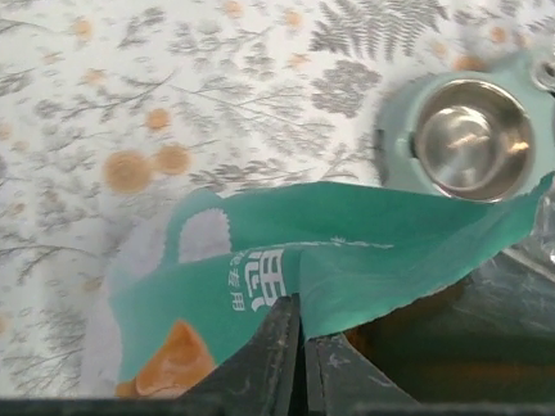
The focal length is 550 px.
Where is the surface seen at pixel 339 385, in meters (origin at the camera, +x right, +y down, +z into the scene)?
(0.010, 0.028, 0.084)

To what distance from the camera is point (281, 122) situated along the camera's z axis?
20.78 inches

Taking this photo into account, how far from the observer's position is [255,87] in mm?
531

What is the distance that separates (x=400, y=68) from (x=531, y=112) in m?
0.13

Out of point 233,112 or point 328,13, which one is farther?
point 328,13

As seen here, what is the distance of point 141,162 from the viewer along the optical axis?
0.50 meters

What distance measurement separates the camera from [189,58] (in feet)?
1.72

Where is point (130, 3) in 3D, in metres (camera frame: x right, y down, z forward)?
(-0.135, -0.188, 0.527)

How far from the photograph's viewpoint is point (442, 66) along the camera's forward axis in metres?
0.57

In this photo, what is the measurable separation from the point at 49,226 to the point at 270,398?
44.0 centimetres

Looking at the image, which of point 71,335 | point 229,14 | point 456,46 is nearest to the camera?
point 71,335

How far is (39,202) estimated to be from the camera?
47.9 centimetres

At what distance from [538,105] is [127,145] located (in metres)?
0.38

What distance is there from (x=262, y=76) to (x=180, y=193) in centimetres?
13.8

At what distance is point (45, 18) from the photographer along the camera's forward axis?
511mm

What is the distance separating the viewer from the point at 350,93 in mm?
545

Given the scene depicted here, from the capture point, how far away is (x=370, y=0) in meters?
0.57

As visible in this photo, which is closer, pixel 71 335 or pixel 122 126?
pixel 71 335

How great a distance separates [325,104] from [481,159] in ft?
0.53

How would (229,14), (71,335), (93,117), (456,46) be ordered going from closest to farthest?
(71,335), (93,117), (229,14), (456,46)

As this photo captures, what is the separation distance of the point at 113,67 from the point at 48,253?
17.5cm

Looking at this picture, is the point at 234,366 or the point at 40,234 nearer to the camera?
the point at 234,366

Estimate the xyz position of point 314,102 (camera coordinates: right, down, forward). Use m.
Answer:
(0.036, -0.101, 0.538)
